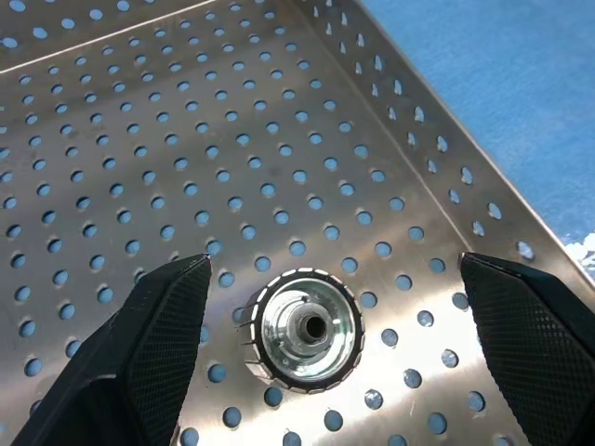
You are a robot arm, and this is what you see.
Next: the spot at (x=260, y=148) or the spot at (x=385, y=278), which is closer to the camera?
=> The spot at (x=385, y=278).
Estimate depth: the spot at (x=522, y=296).
=> 7.6 cm.
From where this photo was taken, how far away is the spot at (x=513, y=112)?
=> 21.1 cm.
Not the pixel distance, the real one: how far is the spot at (x=513, y=112) from the spot at (x=260, y=148)?
=> 14.8 cm.
Guess how far the spot at (x=246, y=425) is from the lens.
=> 14.7 cm.
What's the camera depth reading for the spot at (x=303, y=190)?
=> 19.0 cm.
